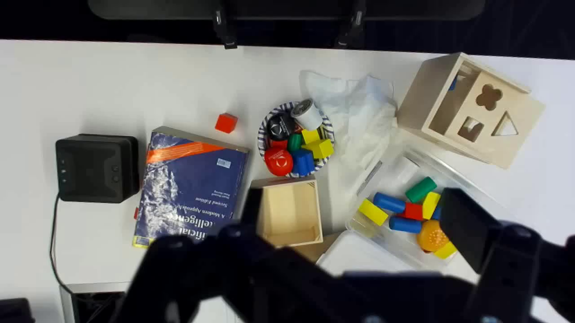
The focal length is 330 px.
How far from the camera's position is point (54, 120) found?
0.642 meters

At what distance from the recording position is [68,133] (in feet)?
2.128

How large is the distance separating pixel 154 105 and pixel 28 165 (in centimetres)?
28.0

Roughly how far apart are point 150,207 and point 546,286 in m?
0.637

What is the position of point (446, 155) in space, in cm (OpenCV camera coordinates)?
(33.2, -1.4, 69.8)

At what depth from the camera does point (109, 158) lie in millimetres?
600

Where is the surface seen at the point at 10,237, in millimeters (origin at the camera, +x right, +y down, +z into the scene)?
(-578, 156, 682)

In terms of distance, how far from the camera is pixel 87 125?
0.649 meters

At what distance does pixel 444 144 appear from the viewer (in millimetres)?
593

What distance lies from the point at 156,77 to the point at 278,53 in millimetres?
241

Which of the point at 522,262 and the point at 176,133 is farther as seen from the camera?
the point at 176,133

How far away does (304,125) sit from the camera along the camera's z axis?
2.014 ft

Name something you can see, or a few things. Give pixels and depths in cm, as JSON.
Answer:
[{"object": "small open wooden box", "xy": [291, 212], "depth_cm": 71.3}, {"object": "crumpled white bag", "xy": [359, 117], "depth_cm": 63.0}]

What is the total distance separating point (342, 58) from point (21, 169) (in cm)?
67.4

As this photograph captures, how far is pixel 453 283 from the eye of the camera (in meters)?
0.094

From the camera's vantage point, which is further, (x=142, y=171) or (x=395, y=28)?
(x=395, y=28)

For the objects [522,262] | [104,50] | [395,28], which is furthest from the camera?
[395,28]

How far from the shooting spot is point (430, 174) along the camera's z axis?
2.318ft
